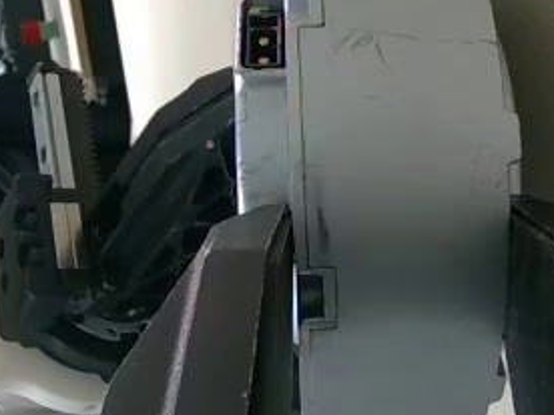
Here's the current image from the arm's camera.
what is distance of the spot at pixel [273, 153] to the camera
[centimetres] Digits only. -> 9.7
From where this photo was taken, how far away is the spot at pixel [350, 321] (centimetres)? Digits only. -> 9.4
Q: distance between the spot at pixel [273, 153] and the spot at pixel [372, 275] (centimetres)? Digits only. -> 1.9
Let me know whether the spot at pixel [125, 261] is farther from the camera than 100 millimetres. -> yes
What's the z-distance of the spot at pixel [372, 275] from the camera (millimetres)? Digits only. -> 91
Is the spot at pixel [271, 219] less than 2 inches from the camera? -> no
